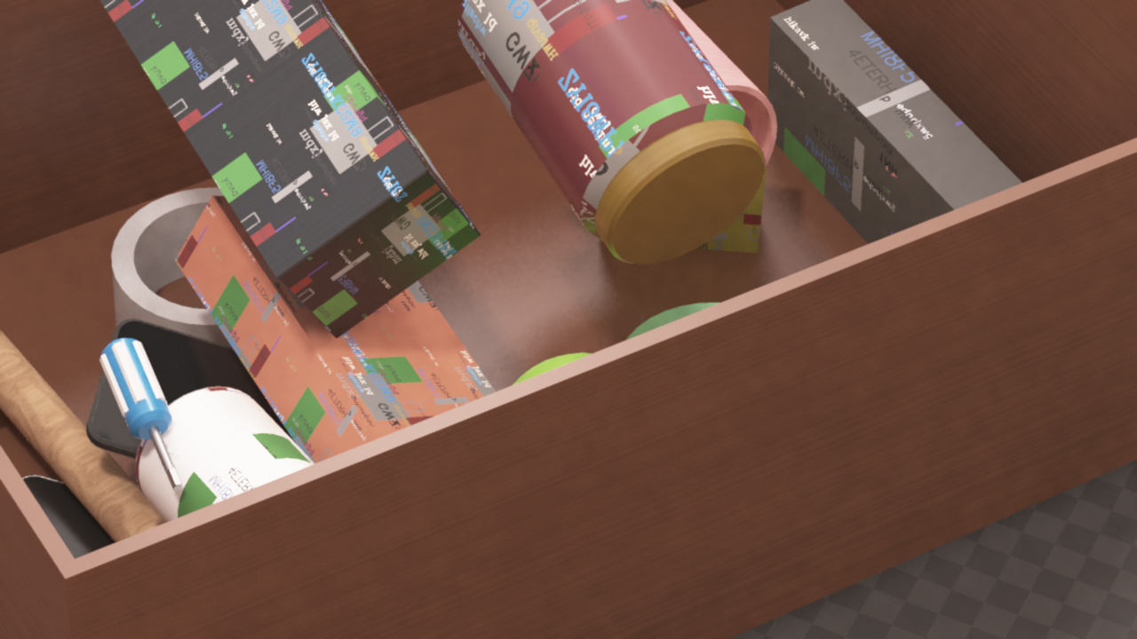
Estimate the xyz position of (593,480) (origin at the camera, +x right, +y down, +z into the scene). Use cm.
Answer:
(1.1, 6.9, 155.7)

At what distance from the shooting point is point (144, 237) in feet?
5.914

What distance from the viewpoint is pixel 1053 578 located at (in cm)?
172.7

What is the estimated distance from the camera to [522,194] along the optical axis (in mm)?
1899

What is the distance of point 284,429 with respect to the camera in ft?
5.585

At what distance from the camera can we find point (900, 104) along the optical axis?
183.3 cm

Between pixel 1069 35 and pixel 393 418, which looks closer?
pixel 393 418

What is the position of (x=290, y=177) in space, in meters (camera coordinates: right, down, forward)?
(-0.123, -0.063, 1.614)

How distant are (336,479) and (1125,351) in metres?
0.438

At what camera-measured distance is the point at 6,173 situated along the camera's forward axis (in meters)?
1.819

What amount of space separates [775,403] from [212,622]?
27.3 centimetres

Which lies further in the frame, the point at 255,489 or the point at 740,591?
the point at 740,591

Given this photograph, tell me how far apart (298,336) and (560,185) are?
13.8 cm

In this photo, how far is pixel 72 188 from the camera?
1.850 meters

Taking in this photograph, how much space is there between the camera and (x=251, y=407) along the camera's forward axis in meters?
1.640

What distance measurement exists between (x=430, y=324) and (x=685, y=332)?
0.702 feet

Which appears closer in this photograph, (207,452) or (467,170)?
(207,452)
